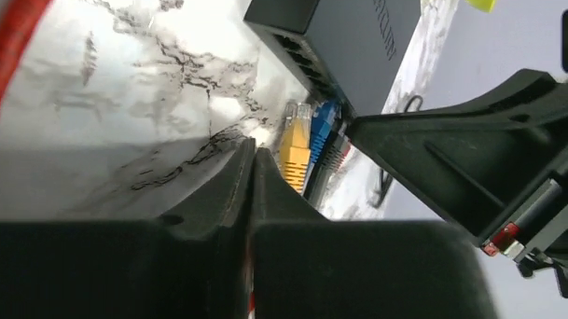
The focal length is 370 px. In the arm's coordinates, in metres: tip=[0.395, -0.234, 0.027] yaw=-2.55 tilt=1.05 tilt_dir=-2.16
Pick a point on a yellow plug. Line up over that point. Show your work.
Yellow plug: pixel (295, 152)
Spot straight below the gripper: (235, 147)
Gap right in the image ≈ 0.029 m
Gap up in the image ≈ -0.016 m
Image right, in the arm's axes = (cos(yaw), sin(yaw)) = (cos(-2.55), sin(-2.55)) = (-0.830, -0.558)
Image up, in the arm's axes = (-sin(yaw), cos(yaw)) = (0.558, -0.830)
Move = gap right × image right + gap up × image up = 0.029 × (-0.830, -0.558) + (-0.016) × (0.558, -0.830) = (-0.033, -0.003) m
Target = tip + move = (0.395, -0.234) + (-0.033, -0.003) = (0.362, -0.237) m
Length of the move = √((-0.033)² + (-0.003)²) = 0.033 m
Lined up before moving (within 0.02 m)? 0.033 ≥ 0.02, so no
